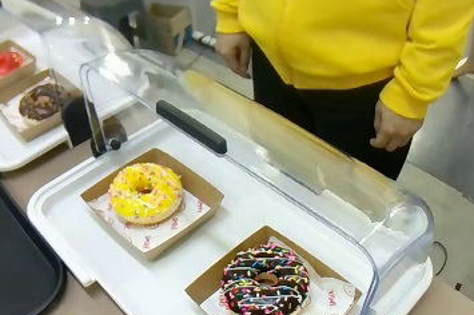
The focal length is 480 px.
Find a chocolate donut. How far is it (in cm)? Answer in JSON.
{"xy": [265, 280], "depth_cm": 49.3}
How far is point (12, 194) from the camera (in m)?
0.67
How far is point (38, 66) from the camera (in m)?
0.92
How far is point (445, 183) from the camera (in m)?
1.74
